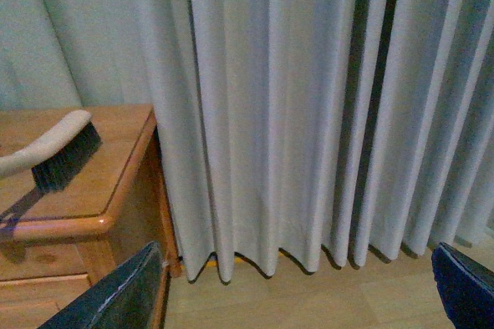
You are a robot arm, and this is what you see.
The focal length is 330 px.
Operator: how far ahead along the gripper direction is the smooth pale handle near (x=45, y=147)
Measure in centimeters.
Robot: 29.5 cm
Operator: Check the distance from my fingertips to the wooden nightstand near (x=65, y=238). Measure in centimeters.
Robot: 40.5 cm
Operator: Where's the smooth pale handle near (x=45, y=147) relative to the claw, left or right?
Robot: Left
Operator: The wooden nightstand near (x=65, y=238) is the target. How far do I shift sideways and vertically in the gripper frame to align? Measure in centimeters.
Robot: Left 25.9 cm; down 19.8 cm
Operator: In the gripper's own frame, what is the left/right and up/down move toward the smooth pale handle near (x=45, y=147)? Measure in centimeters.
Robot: Left 28.2 cm; down 9.8 cm
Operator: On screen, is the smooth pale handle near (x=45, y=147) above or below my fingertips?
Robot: Above
